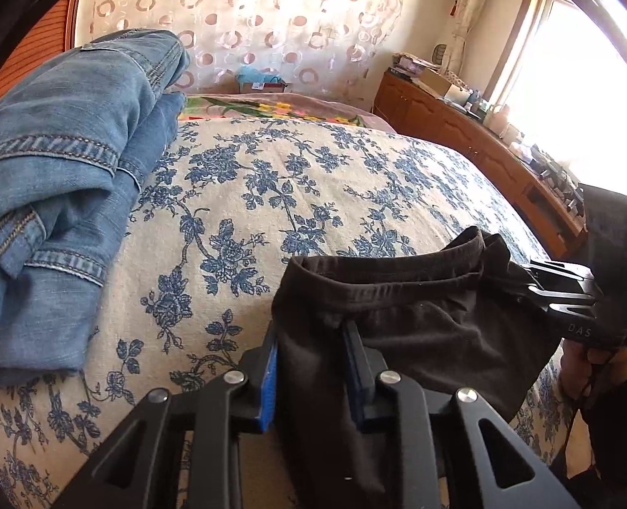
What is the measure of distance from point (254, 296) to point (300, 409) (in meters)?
0.07

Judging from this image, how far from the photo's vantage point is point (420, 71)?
1463 mm

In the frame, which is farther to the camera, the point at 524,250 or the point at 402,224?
the point at 524,250

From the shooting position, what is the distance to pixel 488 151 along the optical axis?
3.647 ft

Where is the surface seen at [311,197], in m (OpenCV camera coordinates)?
(-0.002, -0.046, 0.206)

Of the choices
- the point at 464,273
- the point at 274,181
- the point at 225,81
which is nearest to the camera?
the point at 464,273

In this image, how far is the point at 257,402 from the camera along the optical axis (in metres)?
0.07

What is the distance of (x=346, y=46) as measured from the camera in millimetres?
1456

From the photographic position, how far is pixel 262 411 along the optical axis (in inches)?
2.49

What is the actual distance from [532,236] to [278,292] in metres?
0.42

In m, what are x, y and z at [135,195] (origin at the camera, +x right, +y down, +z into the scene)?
(-0.116, -0.039, 0.136)

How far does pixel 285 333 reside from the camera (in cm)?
11.1

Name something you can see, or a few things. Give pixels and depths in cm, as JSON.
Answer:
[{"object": "cluttered wooden cabinet", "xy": [462, 131], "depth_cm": 124.0}, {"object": "flowered bedspread", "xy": [275, 194], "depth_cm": 19.8}]

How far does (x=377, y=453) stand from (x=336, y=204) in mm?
178

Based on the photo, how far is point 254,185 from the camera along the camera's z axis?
198mm

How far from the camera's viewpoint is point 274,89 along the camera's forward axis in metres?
1.48

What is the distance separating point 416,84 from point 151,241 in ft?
6.77

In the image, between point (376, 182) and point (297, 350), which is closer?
point (297, 350)
